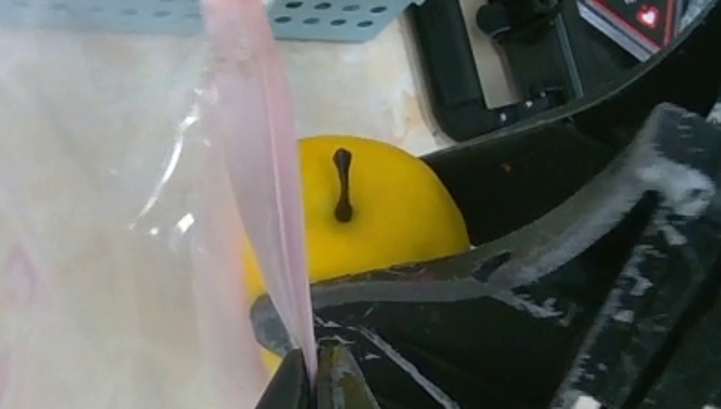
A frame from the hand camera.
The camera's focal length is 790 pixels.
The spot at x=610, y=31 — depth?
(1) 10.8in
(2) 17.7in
2
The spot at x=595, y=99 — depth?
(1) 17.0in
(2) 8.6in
2
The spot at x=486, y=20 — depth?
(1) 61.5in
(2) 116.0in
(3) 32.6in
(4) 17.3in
4
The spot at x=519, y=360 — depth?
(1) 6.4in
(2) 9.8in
1
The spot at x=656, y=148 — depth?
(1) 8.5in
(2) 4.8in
2
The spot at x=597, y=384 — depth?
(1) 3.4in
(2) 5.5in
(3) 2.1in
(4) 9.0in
2
